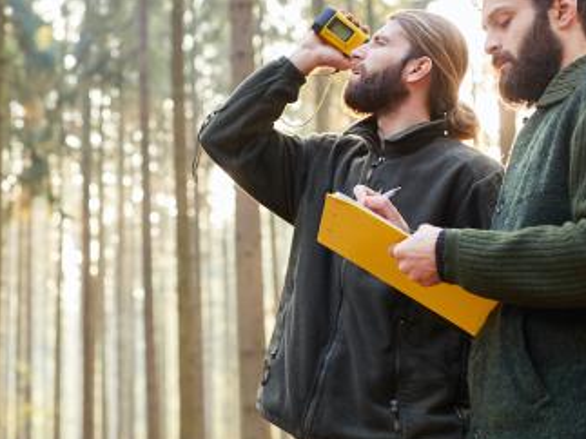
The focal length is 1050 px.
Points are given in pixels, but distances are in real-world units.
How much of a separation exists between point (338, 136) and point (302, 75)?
327 mm

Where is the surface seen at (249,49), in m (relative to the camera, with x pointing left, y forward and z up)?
(0.45, 10.76, 1.75)

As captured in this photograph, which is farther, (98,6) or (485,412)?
(98,6)

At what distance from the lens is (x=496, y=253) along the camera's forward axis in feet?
7.63

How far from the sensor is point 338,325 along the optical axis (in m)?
3.01

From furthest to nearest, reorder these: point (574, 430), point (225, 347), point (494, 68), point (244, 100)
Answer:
point (225, 347) > point (244, 100) > point (494, 68) > point (574, 430)

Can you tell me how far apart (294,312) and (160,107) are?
22.0 metres

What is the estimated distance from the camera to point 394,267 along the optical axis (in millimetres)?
2651

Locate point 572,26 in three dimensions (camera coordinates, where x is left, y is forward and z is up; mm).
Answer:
(-673, 2613, 470)

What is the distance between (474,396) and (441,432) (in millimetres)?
278

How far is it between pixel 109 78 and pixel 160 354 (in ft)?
74.1

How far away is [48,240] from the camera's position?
3720cm

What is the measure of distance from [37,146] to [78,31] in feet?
10.4

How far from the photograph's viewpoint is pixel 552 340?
237 cm

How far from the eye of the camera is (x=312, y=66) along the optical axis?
323cm

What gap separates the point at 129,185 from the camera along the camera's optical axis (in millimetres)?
27614

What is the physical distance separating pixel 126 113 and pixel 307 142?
21.2 m

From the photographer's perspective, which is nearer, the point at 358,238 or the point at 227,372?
the point at 358,238

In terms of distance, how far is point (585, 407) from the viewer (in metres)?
2.27

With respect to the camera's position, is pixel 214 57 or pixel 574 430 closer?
pixel 574 430

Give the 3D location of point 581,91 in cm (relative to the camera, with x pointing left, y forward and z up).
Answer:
(-65, 245, 29)

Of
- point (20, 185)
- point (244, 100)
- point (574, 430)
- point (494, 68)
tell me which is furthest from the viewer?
point (20, 185)

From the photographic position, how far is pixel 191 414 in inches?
529
